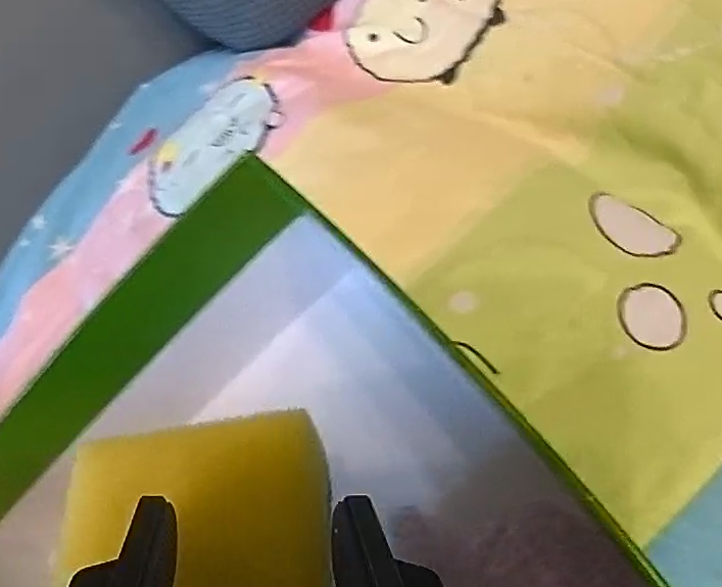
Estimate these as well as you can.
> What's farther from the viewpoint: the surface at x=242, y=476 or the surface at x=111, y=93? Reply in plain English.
In this photo, of the surface at x=242, y=476 and the surface at x=111, y=93, the more distant one is the surface at x=111, y=93.
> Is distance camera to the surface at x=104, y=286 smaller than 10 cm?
no
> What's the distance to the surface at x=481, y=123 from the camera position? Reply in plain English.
The surface at x=481, y=123 lies at roughly 28.8 cm from the camera.
